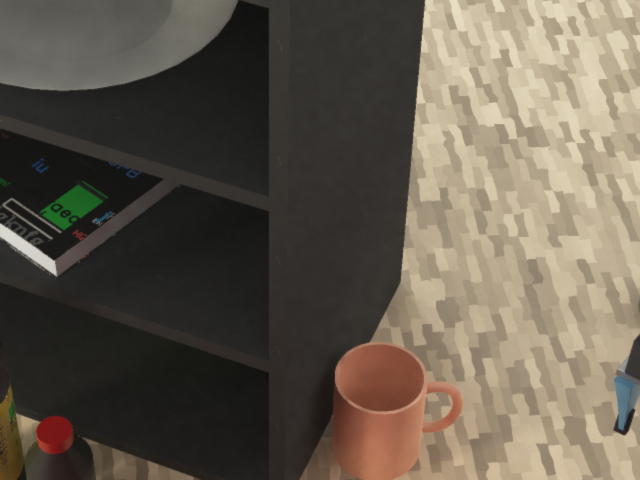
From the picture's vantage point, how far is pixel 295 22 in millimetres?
1069

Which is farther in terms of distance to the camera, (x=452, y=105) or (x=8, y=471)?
(x=452, y=105)

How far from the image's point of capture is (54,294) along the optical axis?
137.3cm

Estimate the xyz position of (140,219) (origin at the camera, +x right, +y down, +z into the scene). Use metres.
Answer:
(-0.160, -0.018, 1.428)

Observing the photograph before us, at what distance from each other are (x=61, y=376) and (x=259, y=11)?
43.2 cm

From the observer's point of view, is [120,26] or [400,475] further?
[400,475]

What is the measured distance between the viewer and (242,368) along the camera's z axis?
5.105 ft

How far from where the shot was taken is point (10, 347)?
1.568 meters

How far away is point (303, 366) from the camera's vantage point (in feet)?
4.497

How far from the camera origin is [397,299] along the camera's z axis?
1643 millimetres

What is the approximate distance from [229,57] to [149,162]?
0.134 metres

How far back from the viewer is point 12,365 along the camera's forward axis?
155.2 cm

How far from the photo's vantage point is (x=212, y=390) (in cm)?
153.6

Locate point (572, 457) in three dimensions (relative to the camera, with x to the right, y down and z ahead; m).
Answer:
(0.238, 0.205, 1.510)

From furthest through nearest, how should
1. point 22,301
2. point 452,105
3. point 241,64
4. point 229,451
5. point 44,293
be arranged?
point 452,105, point 22,301, point 229,451, point 44,293, point 241,64

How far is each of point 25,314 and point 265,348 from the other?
36.7 cm

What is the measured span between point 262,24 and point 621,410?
0.431 meters
